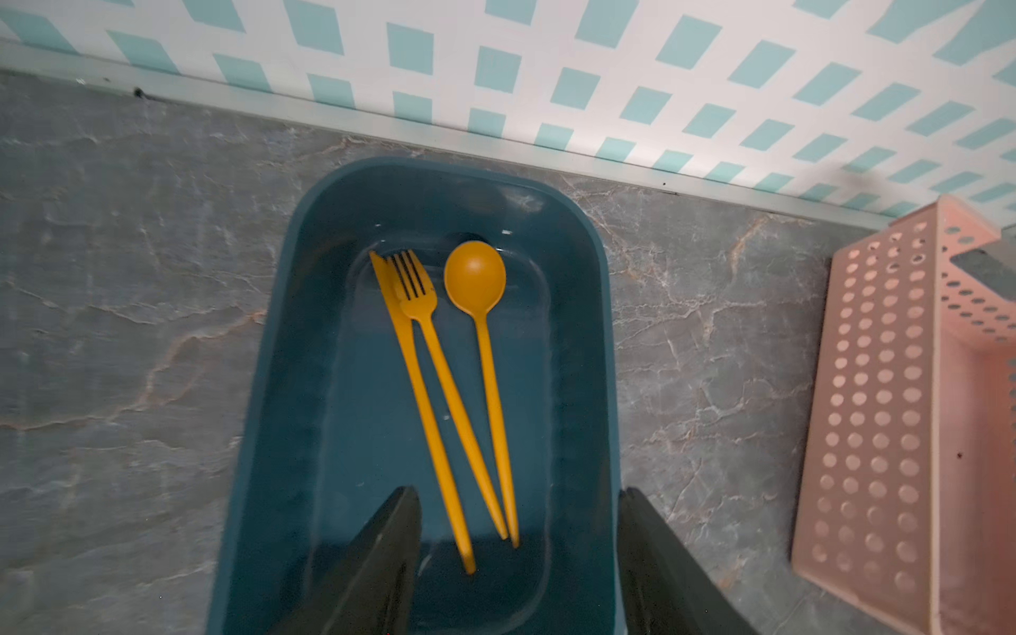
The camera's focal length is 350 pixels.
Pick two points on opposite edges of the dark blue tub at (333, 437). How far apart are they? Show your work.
True size: about 16.5 cm
Edges: (251, 396), (615, 396)
Apparent size = 615 - 251 = 364 px
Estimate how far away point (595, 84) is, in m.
0.266
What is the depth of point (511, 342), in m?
0.243
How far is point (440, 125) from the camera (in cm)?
30.3
